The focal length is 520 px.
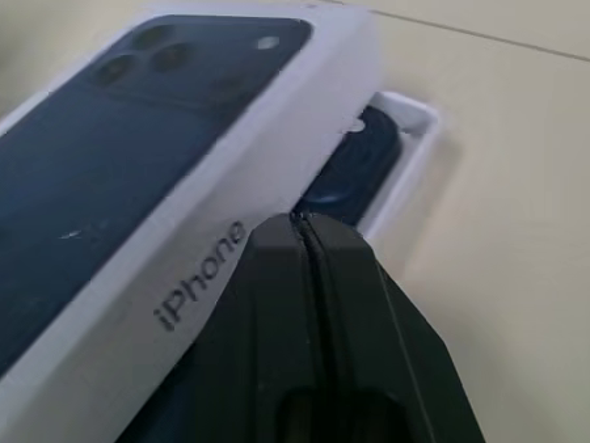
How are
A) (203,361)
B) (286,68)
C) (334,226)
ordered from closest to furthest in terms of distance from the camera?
(203,361), (334,226), (286,68)

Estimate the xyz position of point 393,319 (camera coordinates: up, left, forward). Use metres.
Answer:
(-0.012, -0.012, 0.067)

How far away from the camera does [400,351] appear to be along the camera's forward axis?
0.063 meters

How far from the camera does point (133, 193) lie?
10.1 centimetres

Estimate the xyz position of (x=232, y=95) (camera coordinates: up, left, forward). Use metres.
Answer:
(0.030, 0.015, 0.119)

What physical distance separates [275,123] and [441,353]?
64mm

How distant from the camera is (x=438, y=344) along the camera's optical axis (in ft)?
0.220

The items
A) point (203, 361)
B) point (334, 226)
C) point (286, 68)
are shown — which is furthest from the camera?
point (286, 68)

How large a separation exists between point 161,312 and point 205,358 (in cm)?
3.2

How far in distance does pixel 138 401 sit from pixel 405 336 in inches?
2.00

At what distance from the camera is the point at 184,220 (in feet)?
0.306

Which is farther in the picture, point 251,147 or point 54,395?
point 251,147

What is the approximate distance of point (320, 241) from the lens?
7.8cm

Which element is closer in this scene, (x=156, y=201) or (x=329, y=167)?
(x=156, y=201)

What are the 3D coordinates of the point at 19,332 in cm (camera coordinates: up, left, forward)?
(-1.9, 4.6, 8.3)

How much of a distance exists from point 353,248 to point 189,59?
0.278ft

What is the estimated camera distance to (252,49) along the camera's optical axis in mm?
130

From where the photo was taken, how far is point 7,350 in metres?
0.082

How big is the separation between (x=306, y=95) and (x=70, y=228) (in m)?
0.061

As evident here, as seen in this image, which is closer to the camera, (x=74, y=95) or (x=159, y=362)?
(x=159, y=362)

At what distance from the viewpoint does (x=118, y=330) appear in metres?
0.085

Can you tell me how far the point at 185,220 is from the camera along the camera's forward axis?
0.093 metres
